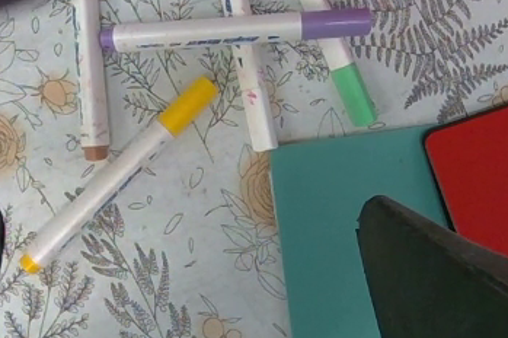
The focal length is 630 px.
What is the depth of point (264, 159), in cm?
30.8
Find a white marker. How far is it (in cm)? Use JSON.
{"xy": [111, 178], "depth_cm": 29.3}
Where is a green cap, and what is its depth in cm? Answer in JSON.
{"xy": [347, 76], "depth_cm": 30.1}
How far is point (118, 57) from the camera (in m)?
0.301
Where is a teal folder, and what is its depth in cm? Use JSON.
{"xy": [329, 171], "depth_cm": 30.8}
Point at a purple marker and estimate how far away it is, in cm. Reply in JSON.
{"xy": [329, 24], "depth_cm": 28.1}
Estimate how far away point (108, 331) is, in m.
0.303
